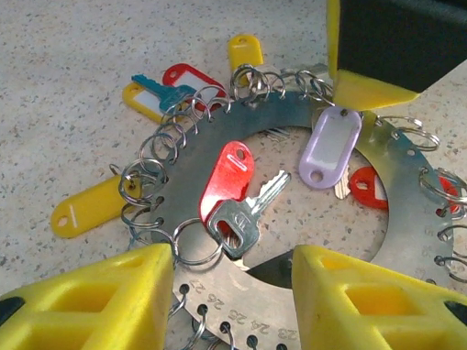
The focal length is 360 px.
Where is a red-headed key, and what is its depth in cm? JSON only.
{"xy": [231, 174], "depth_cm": 17.9}
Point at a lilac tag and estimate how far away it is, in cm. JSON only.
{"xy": [335, 132], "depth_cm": 18.9}
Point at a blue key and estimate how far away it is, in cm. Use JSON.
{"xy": [170, 95], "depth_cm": 22.5}
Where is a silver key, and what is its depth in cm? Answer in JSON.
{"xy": [239, 215], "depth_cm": 16.6}
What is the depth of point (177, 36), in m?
0.267
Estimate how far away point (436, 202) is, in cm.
16.3
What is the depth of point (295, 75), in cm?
22.4
